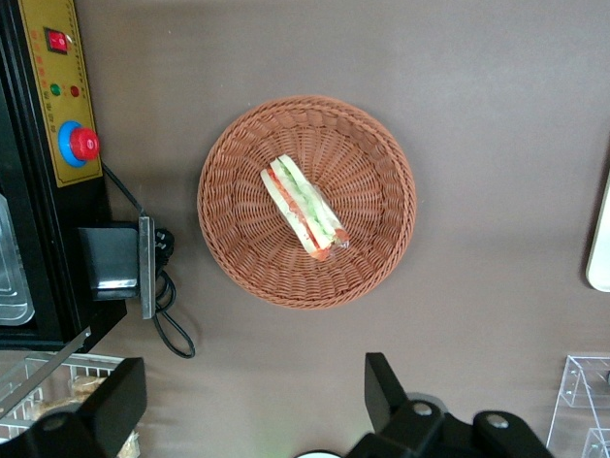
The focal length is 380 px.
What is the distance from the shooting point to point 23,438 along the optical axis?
9.7cm

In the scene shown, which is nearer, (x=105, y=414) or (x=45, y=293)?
(x=105, y=414)

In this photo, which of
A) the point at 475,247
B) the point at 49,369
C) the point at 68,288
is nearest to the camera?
the point at 49,369

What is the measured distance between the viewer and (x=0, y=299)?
499 mm

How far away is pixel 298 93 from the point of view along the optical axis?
1.693ft

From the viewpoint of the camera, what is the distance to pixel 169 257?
59.5cm

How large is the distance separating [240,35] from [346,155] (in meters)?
0.21

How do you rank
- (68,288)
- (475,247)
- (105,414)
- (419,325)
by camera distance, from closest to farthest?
(105,414), (68,288), (475,247), (419,325)

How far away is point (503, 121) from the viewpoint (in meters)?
0.51

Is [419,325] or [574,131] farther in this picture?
[419,325]

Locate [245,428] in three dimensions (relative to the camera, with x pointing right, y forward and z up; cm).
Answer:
(-10.9, 68.9, -36.8)

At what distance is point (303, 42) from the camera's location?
0.50 metres

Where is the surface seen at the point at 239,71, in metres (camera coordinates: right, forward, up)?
(-0.090, 0.513, 0.214)

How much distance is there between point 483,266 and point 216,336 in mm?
445

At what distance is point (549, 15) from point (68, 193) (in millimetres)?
652

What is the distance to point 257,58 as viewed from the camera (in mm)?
507

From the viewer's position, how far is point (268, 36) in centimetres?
49.8

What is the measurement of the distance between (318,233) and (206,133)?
230mm

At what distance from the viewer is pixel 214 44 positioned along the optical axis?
19.88 inches

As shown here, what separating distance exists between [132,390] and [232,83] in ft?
1.52

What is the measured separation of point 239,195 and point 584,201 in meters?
0.50

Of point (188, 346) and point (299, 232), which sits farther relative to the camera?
point (188, 346)

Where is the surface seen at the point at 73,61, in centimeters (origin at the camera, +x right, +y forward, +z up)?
(-30.0, 48.9, 21.7)
